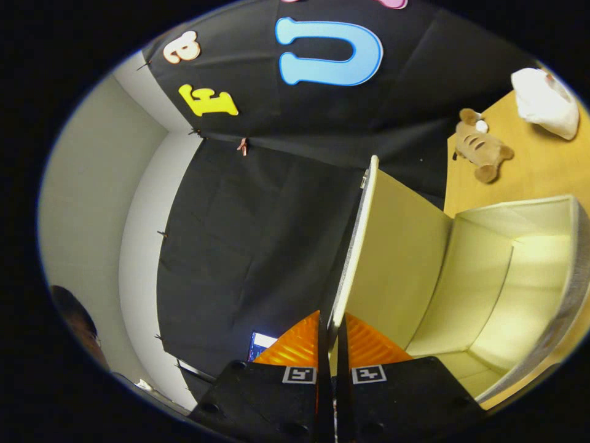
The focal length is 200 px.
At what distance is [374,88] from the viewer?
48.3 centimetres

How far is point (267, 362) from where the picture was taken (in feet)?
0.233

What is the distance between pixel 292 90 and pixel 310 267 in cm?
89.6

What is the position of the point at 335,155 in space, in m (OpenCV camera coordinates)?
(0.198, -0.391, 0.979)

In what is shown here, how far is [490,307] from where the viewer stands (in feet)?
0.544

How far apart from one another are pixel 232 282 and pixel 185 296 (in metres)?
0.381

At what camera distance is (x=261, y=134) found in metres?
1.080

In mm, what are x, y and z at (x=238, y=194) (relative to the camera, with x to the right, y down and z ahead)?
(-321, -171, 1102)

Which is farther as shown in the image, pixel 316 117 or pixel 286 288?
pixel 286 288

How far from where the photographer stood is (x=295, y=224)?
0.990 meters

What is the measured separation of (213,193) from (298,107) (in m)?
0.732

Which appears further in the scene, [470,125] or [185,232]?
[185,232]

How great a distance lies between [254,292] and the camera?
96.0 centimetres

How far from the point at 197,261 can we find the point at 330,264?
0.759 meters

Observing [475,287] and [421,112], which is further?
[421,112]

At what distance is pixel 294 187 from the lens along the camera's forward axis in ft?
3.393

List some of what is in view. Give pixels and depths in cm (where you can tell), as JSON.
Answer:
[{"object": "wooden table", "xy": [550, 167]}, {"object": "storage box", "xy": [574, 271]}, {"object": "striped plush toy", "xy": [479, 147], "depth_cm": 27.5}]

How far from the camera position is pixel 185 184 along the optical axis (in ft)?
3.959
